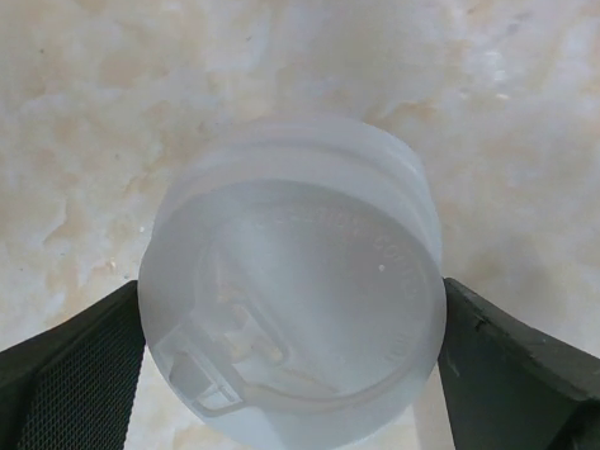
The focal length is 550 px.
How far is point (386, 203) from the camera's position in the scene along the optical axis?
0.384 ft

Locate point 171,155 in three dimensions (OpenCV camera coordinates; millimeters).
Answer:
(-60, -33, 255)

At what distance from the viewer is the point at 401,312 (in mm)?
124

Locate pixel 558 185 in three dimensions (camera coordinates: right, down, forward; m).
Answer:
(0.122, -0.019, 0.259)

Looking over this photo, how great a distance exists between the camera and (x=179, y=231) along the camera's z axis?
0.404ft

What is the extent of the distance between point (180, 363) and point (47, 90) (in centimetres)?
17.2

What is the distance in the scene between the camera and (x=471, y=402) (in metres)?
0.117

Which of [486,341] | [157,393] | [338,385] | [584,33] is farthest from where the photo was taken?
[157,393]

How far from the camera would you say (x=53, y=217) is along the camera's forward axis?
26.3 cm

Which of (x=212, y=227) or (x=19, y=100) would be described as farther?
(x=19, y=100)

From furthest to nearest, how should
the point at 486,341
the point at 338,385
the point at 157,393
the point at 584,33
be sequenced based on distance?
the point at 157,393
the point at 584,33
the point at 338,385
the point at 486,341

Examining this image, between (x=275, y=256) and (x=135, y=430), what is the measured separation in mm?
221

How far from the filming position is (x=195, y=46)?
0.795 ft

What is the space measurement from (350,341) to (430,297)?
0.82 inches

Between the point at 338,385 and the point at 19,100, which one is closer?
the point at 338,385

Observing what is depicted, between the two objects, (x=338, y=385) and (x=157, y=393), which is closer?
(x=338, y=385)

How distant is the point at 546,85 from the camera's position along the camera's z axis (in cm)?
24.7

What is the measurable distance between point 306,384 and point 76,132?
18.1cm

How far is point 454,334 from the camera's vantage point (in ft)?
0.418

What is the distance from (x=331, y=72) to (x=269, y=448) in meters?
0.165

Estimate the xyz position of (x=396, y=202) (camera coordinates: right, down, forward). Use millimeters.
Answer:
(21, -5, 119)

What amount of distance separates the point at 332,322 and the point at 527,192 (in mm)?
172

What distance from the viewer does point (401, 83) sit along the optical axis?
0.247m
